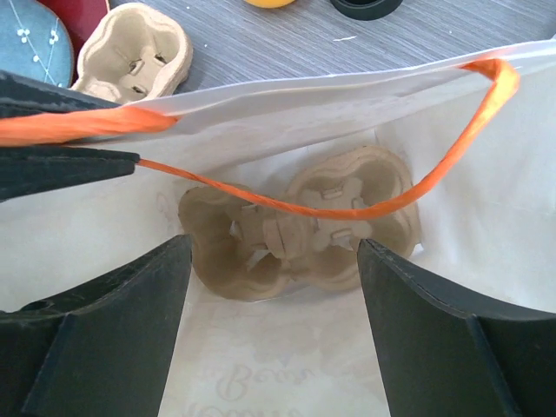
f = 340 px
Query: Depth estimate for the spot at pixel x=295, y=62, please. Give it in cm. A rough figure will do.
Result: 38 centimetres
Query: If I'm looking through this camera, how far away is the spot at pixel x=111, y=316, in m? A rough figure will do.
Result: 0.08 metres
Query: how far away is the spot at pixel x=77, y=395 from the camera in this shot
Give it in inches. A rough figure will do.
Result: 3 inches
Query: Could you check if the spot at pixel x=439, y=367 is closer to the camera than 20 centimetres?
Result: Yes
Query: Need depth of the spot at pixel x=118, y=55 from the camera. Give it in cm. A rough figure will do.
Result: 36 centimetres
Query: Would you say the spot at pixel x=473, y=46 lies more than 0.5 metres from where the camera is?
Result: No
